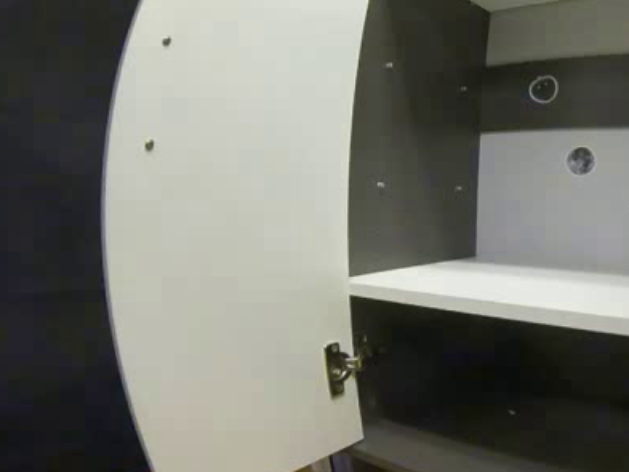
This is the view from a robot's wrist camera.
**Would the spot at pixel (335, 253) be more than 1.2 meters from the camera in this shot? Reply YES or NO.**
NO

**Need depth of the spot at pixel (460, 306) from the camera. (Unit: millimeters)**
Approximately 445 millimeters

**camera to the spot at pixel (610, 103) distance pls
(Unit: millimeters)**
Approximately 546 millimeters

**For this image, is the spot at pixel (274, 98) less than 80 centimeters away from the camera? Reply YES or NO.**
YES

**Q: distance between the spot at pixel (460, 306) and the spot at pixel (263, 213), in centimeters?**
Approximately 20.8 centimeters

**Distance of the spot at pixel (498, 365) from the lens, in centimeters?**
Approximately 71.2 centimeters

